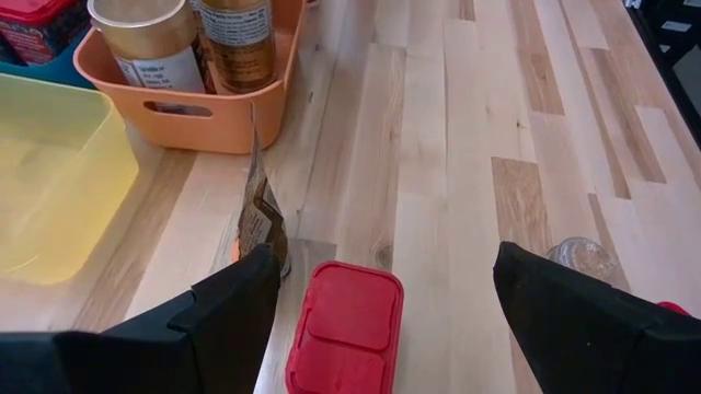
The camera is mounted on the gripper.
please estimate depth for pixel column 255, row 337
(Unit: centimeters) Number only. 8.5
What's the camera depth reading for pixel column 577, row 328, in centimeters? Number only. 7.1
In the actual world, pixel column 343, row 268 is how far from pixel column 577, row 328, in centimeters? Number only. 12.2
